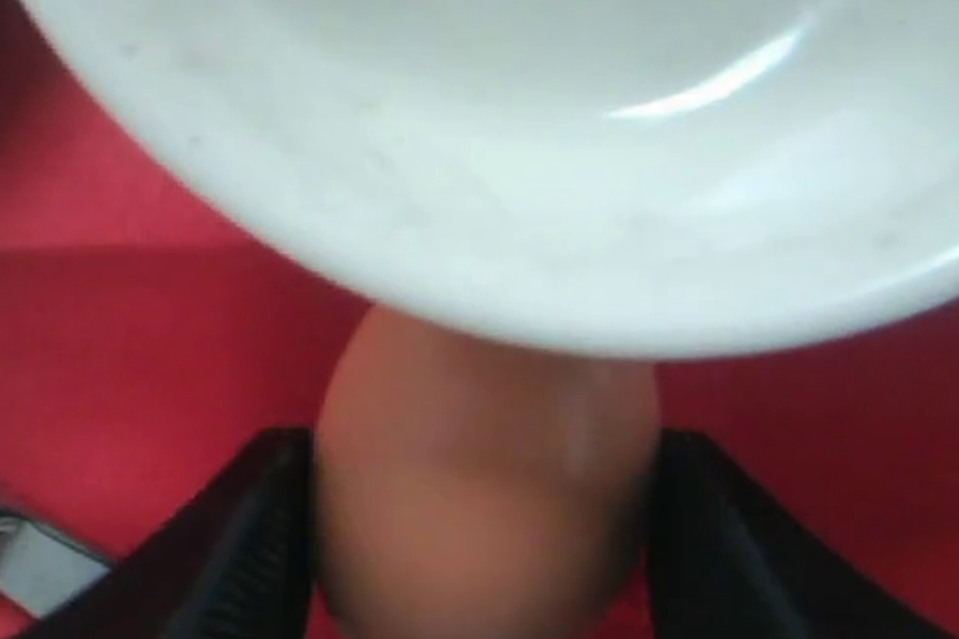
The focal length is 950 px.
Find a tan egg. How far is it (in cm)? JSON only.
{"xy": [485, 467], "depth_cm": 10.5}
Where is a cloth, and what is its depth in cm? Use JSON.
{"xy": [80, 337], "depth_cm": 13.6}
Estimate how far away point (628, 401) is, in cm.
10.9
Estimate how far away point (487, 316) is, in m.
0.084
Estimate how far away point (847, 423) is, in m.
0.140
